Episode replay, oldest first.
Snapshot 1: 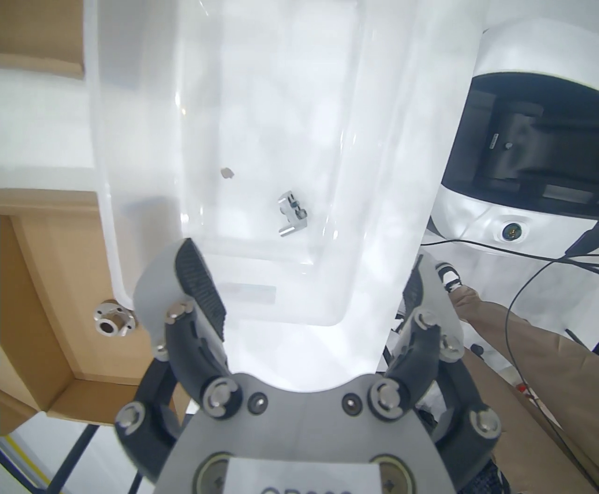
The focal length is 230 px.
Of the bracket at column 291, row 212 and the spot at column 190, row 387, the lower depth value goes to the spot at column 190, row 387.
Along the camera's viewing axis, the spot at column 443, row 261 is 40.3in out.
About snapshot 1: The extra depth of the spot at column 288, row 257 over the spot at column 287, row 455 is 8.9in.
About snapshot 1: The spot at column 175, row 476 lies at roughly 1.9in from the camera.
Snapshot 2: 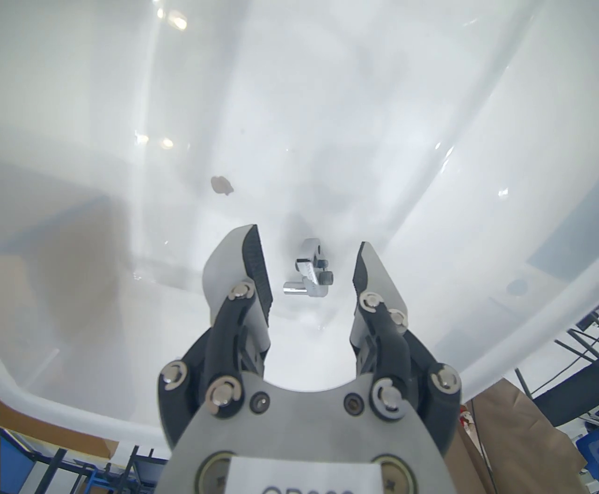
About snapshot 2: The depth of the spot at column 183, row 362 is 2.8in.
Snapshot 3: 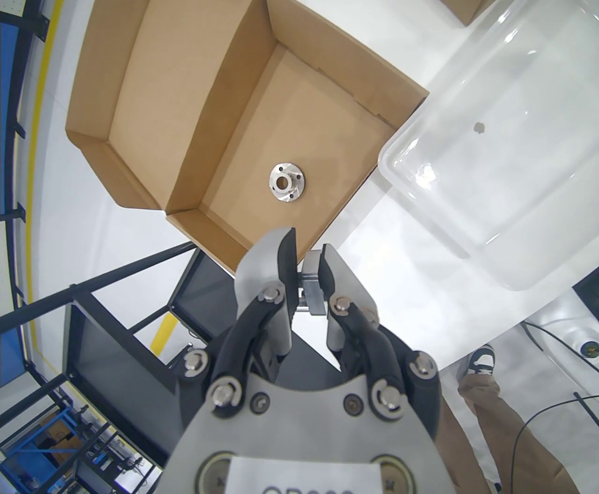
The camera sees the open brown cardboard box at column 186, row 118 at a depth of 11.6in.
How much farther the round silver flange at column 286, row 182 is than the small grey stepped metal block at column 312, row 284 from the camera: 8.4in.
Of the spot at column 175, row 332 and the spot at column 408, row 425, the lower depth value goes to the spot at column 408, row 425.
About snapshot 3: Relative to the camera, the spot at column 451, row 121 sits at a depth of 10.0in.
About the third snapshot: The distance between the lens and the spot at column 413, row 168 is 11.1in.
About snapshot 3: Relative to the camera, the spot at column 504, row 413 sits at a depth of 27.0in.
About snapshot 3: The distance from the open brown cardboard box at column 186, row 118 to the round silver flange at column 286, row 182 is 6.3in.
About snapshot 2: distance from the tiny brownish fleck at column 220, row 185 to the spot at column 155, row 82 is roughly 2.3in
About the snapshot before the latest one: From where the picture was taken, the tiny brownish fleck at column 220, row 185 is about 5.3in away.
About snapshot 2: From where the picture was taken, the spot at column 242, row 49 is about 4.0in away.
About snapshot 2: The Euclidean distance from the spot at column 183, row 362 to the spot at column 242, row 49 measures 5.3in.
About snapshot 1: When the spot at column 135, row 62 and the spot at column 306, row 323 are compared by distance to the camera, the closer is the spot at column 135, row 62.
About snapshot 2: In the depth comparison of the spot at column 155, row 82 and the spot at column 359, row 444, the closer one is the spot at column 359, row 444.
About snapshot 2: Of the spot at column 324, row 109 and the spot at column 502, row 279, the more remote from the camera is the spot at column 502, row 279.
